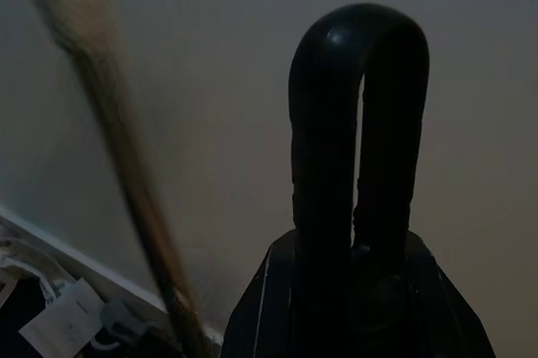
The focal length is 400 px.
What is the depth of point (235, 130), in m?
0.404
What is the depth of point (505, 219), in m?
0.335
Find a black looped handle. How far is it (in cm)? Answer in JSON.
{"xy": [324, 175], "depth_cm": 6.3}
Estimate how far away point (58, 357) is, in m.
0.561
